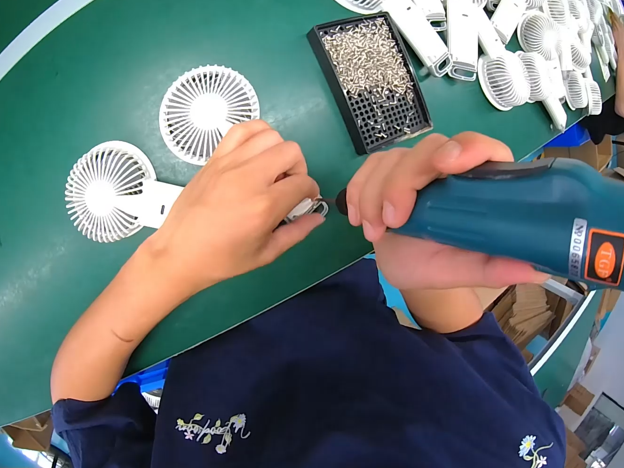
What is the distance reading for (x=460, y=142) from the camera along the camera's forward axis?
0.104m

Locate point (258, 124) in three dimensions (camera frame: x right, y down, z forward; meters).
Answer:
(-0.040, -0.083, 0.205)

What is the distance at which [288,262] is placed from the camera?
0.304 metres

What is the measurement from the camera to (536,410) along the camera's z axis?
168 millimetres

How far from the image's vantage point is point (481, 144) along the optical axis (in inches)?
4.07

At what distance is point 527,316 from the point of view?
842mm

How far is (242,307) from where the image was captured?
295 millimetres

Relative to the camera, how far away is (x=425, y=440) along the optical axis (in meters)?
0.171

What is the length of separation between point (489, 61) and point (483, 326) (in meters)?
0.340

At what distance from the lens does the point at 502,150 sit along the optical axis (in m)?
0.107

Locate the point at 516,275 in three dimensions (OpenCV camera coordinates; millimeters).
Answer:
(91, 18, 103)

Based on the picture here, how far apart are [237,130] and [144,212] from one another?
103 mm

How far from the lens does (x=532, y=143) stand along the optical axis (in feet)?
1.142

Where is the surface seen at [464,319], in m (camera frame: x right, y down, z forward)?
(0.179, 0.101, 0.294)
